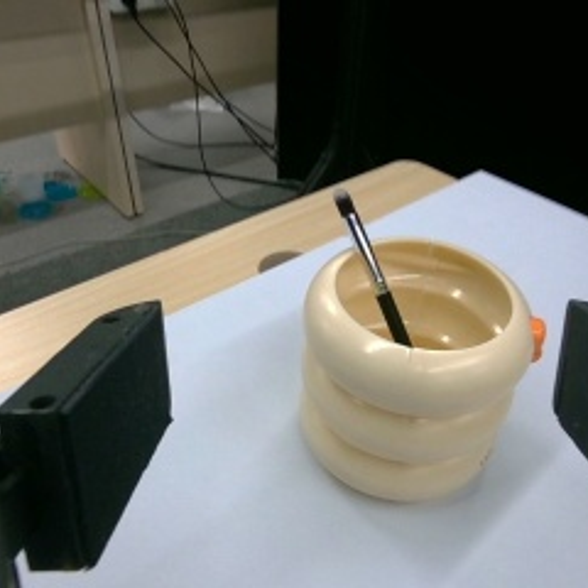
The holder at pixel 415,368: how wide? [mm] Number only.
95
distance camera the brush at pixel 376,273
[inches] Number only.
9.9
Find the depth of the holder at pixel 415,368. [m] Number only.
0.200
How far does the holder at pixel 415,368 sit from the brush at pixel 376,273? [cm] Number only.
6.4
